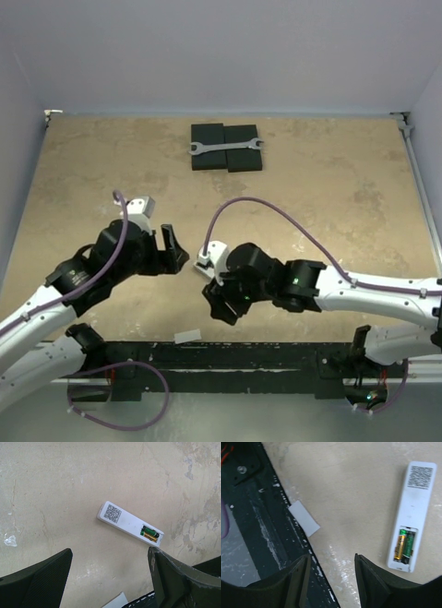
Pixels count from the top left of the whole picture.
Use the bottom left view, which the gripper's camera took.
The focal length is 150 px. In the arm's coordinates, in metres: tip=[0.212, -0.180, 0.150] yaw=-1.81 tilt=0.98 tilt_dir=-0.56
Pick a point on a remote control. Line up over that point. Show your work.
Remote control: pixel (128, 523)
Going straight down, the gripper lands at: (82, 542)
Error right in the picture ≈ 0.083 m
Error up in the picture ≈ 0.036 m
Picture right, in the arm's axes = (cos(yaw), sin(yaw)) = (cos(-1.81), sin(-1.81)) = (-0.237, -0.972)
Picture up, in the arm's axes = (-sin(yaw), cos(yaw)) = (0.972, -0.237)
Move = error right · picture right + error up · picture up = 0.083 · (-0.237, -0.972) + 0.036 · (0.972, -0.237) = (0.015, -0.089) m
New position = tip + move = (0.212, -0.180) + (0.015, -0.089) = (0.227, -0.269) m
Distance to move = √(0.015² + (-0.089)²) = 0.090 m
Lined up to begin with (within 0.02 m)? 0.090 ≥ 0.02, so no
